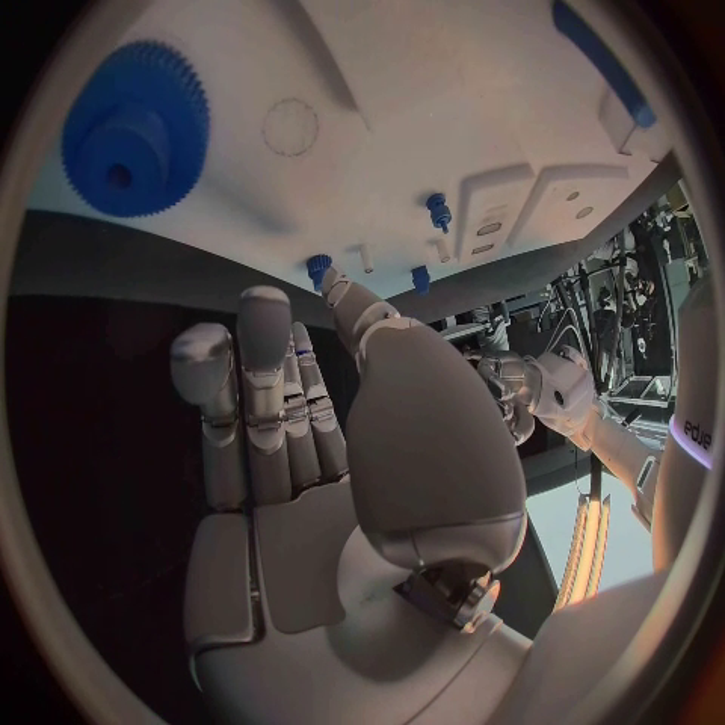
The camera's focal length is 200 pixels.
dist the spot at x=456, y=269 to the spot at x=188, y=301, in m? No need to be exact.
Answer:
About 0.32 metres.
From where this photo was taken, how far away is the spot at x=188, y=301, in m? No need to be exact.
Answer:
About 0.16 metres.
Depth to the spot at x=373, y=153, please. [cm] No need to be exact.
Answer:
About 8 centimetres.
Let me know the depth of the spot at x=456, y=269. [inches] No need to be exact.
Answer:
About 10 inches.
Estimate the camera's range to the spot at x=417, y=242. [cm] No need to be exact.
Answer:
About 17 centimetres.
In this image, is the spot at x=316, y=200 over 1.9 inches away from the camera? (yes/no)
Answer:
Yes.
